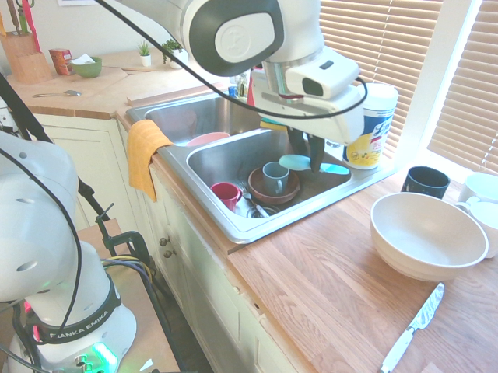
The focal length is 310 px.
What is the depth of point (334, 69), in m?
0.385
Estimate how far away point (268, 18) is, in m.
0.332
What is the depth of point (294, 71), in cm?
39.2
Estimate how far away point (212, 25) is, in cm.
32.0
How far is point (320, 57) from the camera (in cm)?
39.5
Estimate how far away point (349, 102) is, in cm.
39.1
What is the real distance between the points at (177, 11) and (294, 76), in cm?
17.0
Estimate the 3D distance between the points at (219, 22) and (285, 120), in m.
0.215
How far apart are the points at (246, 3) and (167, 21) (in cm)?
14.5
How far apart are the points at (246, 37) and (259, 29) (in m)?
0.016
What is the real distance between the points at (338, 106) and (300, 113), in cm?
8.3
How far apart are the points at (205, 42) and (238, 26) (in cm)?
3.9
